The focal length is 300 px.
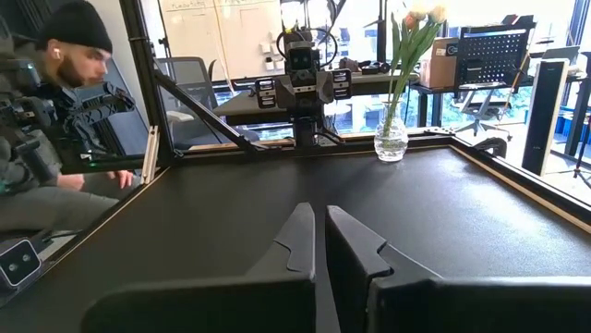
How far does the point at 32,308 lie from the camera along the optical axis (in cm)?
33.3

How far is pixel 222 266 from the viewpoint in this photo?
0.38 meters

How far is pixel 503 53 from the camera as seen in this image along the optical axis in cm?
208.8

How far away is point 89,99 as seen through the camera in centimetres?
70.9

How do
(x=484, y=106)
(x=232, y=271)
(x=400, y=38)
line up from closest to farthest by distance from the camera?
(x=232, y=271), (x=400, y=38), (x=484, y=106)

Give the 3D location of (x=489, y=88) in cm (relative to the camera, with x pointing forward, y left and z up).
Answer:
(222.0, -140.4, 58.2)

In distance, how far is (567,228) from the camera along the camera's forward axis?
39.7 cm

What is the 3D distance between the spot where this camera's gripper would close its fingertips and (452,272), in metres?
0.30

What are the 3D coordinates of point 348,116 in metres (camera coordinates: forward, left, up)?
(3.293, -0.516, 0.551)

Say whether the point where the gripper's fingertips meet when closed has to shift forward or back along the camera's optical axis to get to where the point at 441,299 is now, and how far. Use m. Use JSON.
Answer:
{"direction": "back", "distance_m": 0.072}

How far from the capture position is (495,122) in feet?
10.67

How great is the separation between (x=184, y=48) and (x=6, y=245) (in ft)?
10.77

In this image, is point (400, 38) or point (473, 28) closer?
point (400, 38)

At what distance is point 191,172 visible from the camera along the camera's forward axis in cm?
70.8

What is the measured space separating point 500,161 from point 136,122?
298.2 centimetres

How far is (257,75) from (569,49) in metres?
2.68

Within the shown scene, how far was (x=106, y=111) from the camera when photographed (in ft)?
2.48

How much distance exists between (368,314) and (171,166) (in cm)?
77.2

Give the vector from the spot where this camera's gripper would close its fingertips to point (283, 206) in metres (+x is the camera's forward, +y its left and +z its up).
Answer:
(0.404, 0.041, -0.050)

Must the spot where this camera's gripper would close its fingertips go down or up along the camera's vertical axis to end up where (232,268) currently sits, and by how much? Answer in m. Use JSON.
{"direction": "down", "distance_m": 0.108}

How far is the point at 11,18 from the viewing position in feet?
6.86

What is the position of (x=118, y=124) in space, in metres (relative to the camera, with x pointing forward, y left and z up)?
(2.592, 1.593, 0.365)

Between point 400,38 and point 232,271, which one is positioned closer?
point 232,271

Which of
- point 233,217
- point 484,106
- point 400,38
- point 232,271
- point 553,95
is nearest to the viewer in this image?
point 232,271

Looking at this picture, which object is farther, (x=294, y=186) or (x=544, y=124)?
(x=544, y=124)

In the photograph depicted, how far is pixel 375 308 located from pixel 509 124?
154.03 inches

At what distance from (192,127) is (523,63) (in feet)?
7.73
